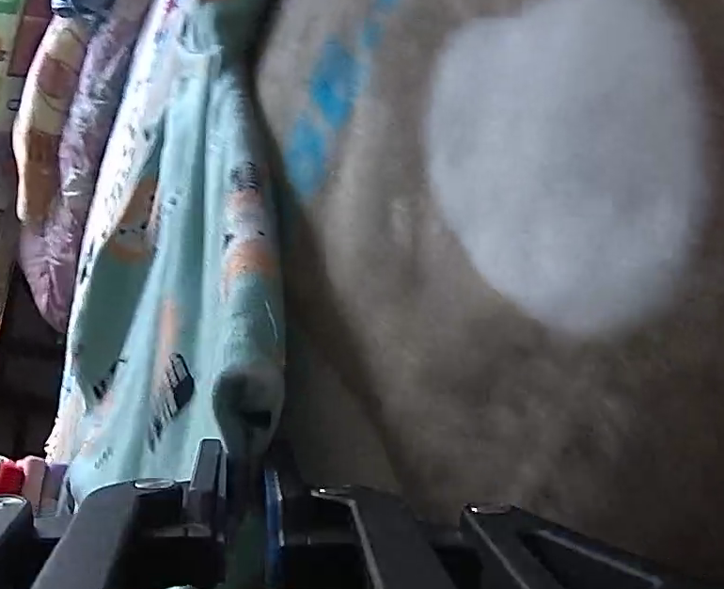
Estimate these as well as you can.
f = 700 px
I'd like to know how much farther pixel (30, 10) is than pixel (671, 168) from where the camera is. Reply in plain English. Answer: Approximately 1509 mm.
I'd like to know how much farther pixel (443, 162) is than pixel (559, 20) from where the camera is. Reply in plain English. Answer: Approximately 33 mm.
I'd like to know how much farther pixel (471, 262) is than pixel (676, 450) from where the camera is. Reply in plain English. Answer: Approximately 50 mm.
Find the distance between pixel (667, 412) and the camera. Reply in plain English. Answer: Approximately 92 mm.
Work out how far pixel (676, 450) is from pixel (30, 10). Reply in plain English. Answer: About 1933 mm, straight-line.
